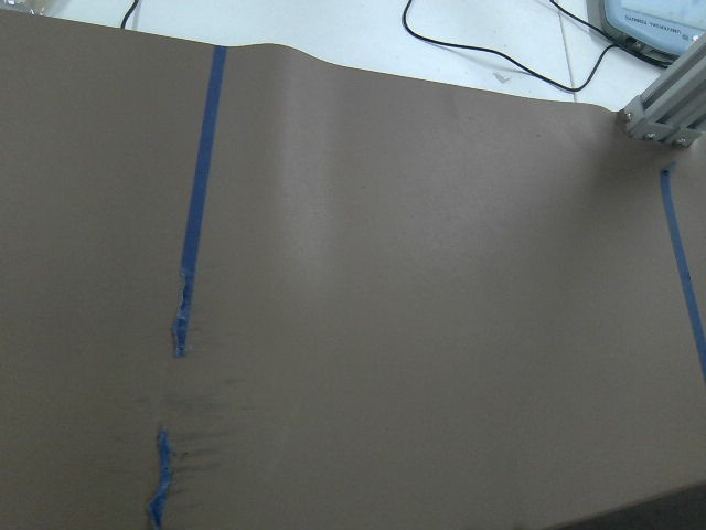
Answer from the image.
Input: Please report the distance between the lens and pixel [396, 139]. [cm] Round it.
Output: 42 centimetres
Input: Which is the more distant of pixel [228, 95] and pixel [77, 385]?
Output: Pixel [228, 95]
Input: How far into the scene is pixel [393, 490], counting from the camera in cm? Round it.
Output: 32 centimetres
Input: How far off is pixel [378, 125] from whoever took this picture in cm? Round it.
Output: 43 centimetres
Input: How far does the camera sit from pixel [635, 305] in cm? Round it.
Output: 41 centimetres
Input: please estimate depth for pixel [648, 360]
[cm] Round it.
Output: 39 centimetres
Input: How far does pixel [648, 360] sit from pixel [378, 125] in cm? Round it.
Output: 28 centimetres
